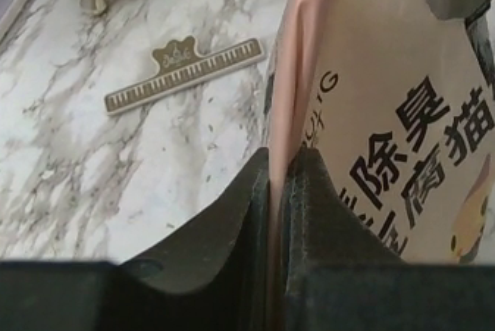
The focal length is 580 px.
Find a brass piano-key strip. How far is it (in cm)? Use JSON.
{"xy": [213, 66], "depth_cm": 49.6}
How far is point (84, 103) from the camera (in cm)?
52.6
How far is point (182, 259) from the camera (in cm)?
7.8
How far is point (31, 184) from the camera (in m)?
0.490
